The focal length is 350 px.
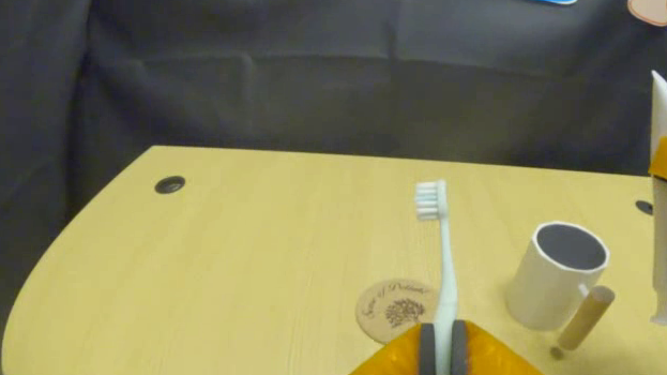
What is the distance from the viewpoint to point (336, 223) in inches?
19.52

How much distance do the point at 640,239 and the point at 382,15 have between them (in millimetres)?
716

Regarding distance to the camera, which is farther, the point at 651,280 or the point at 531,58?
the point at 531,58

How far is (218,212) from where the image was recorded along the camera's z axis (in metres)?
0.514

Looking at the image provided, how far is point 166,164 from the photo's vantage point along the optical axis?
66.1 cm

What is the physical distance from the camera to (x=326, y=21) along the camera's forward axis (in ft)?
2.226

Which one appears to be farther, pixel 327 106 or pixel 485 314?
pixel 327 106

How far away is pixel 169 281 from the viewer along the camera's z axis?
15.13 inches

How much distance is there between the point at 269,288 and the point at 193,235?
161 mm

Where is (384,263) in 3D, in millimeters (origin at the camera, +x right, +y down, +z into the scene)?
(61, 107, 417)

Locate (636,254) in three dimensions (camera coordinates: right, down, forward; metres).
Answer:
(0.448, 0.124, 0.359)

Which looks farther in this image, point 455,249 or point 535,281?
point 455,249

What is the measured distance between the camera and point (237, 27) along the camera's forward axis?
0.715 metres

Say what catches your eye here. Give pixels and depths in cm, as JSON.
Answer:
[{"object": "worktop", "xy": [185, 305], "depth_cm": 35.2}, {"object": "coaster", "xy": [395, 310], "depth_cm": 34.4}, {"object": "cup", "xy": [556, 274], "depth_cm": 25.4}]

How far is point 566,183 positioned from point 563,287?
43.7 cm

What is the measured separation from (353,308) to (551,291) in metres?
0.209

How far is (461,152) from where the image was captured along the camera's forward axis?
767 millimetres

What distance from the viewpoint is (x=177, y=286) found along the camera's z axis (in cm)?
37.7
